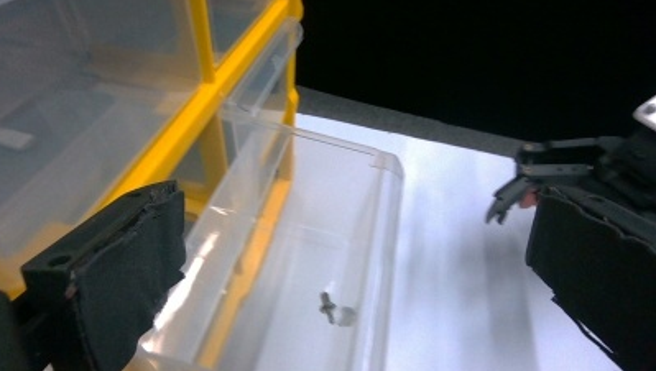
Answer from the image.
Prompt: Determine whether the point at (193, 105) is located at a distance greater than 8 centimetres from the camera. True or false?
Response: True.

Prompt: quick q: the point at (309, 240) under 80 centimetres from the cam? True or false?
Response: True.

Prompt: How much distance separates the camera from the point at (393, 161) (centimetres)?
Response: 18.2 centimetres.

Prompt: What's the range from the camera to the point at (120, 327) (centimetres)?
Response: 6.6 centimetres.

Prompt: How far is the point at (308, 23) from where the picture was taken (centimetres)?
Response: 118.4 centimetres.

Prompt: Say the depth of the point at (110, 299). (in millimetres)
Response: 63 millimetres.

